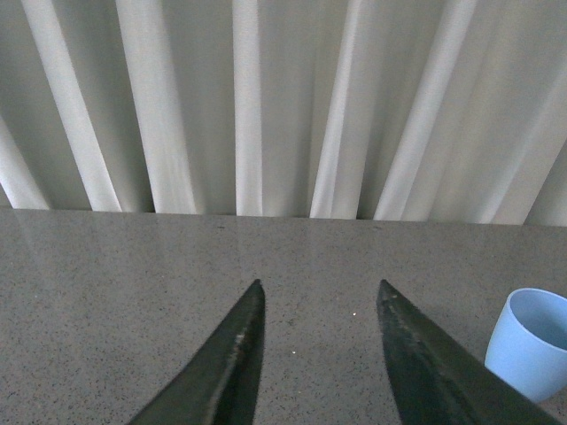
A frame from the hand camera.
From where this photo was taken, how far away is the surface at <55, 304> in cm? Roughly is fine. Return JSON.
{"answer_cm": 46}

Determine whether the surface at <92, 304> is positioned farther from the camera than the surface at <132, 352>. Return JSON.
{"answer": true}

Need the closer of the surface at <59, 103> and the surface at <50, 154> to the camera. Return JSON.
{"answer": "surface at <59, 103>"}

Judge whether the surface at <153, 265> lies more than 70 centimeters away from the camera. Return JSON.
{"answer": false}

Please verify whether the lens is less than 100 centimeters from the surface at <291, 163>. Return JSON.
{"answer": true}

